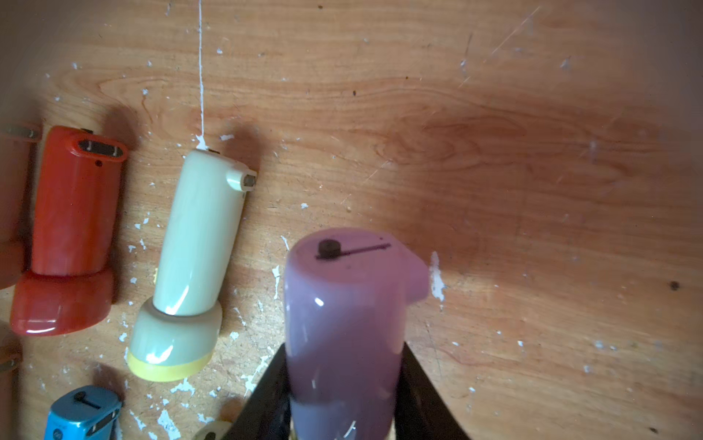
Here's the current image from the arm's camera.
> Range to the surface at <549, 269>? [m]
Approx. 0.139 m.
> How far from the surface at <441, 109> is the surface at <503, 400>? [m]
Approx. 0.165 m.
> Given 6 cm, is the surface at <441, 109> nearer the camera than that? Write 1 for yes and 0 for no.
0
